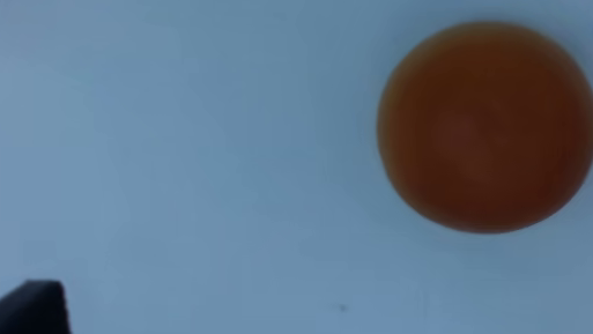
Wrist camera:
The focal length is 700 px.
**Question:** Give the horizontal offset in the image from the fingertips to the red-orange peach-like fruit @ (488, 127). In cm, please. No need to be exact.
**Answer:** 5 cm right

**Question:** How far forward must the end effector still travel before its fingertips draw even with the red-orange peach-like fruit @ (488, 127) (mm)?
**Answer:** 96 mm

